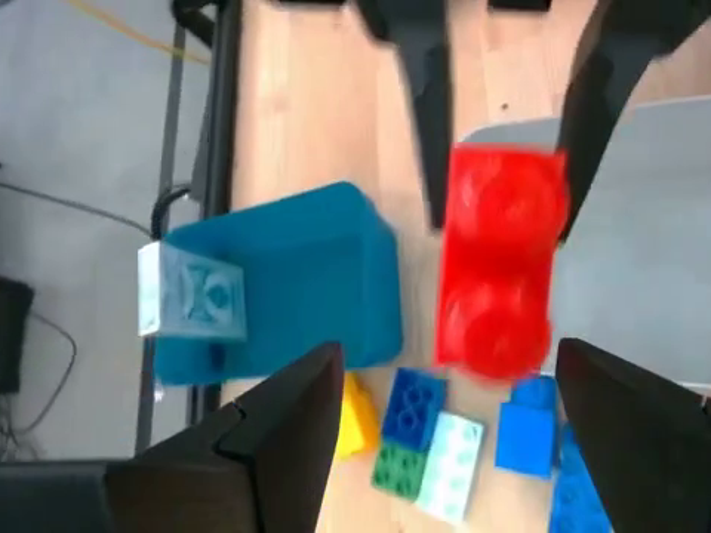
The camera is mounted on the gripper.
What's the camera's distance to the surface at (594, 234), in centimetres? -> 29 cm.
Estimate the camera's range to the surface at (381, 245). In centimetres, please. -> 34 cm.
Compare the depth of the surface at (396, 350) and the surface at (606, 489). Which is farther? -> The surface at (396, 350).
